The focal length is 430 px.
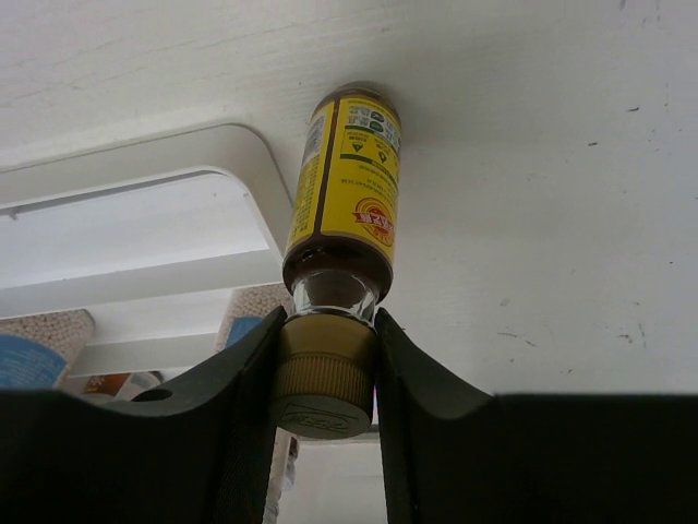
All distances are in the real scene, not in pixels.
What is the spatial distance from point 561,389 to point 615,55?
11.25 inches

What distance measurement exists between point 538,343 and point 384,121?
23.2cm

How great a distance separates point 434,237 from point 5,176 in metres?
0.259

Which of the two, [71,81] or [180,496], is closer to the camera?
[180,496]

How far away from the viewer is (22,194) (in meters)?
0.225

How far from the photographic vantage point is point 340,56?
19.6cm

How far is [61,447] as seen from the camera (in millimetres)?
39

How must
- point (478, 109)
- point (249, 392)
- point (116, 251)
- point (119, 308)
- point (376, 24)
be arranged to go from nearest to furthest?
point (249, 392)
point (376, 24)
point (478, 109)
point (116, 251)
point (119, 308)

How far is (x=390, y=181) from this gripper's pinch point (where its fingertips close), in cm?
6.0

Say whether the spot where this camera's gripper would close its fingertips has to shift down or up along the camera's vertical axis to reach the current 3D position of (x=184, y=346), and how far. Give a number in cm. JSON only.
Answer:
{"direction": "down", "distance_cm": 4.8}

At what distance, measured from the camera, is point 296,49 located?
0.642 ft

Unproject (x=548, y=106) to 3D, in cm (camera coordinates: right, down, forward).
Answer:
(9.6, -7.8, 20.4)

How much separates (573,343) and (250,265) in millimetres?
250

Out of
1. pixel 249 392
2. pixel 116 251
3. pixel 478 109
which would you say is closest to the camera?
pixel 249 392

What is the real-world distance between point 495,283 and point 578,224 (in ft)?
0.212

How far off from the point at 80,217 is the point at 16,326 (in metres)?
0.104

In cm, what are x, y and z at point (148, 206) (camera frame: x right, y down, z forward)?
(-12.3, -3.8, 26.1)

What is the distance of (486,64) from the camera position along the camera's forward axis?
0.634 ft

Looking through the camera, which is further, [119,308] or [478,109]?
[119,308]

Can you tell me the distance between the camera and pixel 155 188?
0.826 ft

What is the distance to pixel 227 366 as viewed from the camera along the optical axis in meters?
0.092

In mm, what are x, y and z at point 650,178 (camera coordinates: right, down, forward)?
(161, -48, 225)

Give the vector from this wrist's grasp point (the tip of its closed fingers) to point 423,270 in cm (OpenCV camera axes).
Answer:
(5.6, -1.5, 13.8)

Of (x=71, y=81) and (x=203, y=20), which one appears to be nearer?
(x=203, y=20)

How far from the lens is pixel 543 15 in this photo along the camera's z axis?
0.178 m

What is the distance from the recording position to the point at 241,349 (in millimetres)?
103

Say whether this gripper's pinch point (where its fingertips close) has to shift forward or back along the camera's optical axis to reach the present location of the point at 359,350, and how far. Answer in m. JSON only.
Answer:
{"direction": "back", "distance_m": 0.029}
